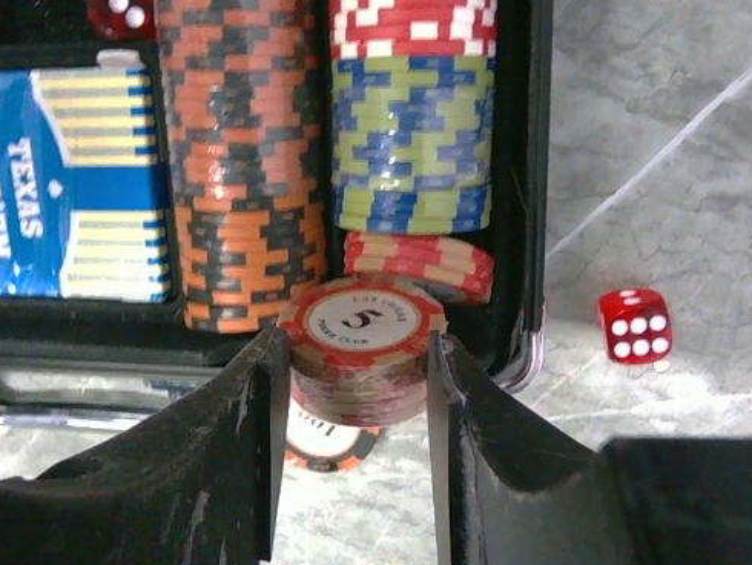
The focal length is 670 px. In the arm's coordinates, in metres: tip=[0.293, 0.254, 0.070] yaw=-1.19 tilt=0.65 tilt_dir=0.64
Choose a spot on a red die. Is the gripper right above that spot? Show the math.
Red die: pixel (633, 309)
Spot straight below the gripper: (363, 347)
Gap right in the picture ≈ 0.065 m
Gap up in the picture ≈ -0.002 m
Picture right, in the arm's axes = (cos(yaw), sin(yaw)) = (cos(-1.19), sin(-1.19)) = (0.372, -0.928)
Picture up, in the arm's axes = (-sin(yaw), cos(yaw)) = (0.928, 0.372)
Move = gap right * picture right + gap up * picture up = 0.065 * (0.372, -0.928) + (-0.002) * (0.928, 0.372) = (0.022, -0.061) m
Goal = tip + move = (0.293, 0.254) + (0.022, -0.061) = (0.315, 0.193) m
Length of the move = sqrt(0.022^2 + (-0.061)^2) = 0.065 m
Lined up (within 0.02 m)? 0.065 >= 0.02, so no
